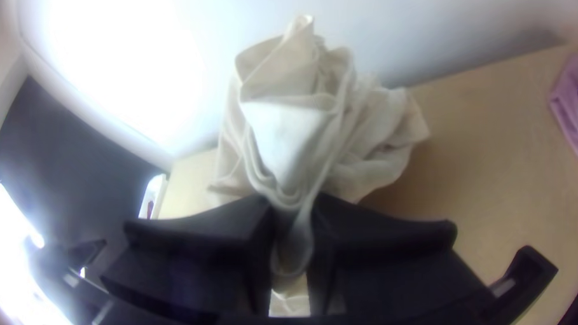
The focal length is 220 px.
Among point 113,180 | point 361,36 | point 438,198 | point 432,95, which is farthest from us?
point 113,180

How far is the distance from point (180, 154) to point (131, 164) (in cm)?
70.9

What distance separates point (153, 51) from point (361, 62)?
1.651 ft

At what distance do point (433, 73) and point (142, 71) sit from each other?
76.7 cm

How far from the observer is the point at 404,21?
0.274 m

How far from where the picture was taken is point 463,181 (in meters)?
0.185

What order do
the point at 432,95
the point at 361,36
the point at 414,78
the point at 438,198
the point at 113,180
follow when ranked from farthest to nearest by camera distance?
1. the point at 113,180
2. the point at 414,78
3. the point at 361,36
4. the point at 432,95
5. the point at 438,198

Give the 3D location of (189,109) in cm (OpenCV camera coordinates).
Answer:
(-33.3, -16.7, 65.7)

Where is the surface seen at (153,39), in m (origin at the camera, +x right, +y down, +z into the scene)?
(-0.333, -0.284, 0.391)

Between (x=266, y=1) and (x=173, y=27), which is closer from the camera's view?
(x=266, y=1)

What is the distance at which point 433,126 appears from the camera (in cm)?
23.4

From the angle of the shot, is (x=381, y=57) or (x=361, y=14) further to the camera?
(x=381, y=57)

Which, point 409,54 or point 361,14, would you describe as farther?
point 409,54

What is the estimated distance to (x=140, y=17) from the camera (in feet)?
1.075

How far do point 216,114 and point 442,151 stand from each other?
621 mm

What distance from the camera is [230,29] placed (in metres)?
0.356

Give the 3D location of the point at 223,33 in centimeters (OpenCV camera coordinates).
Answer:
(-13.3, -25.3, 36.5)

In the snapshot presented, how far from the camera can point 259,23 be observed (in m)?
0.338

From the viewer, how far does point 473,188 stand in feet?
0.572

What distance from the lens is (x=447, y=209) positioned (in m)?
0.189

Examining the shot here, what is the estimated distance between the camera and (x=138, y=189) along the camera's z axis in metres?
1.372

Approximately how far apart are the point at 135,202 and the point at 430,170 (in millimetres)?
1737

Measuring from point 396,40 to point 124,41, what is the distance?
65.9 centimetres
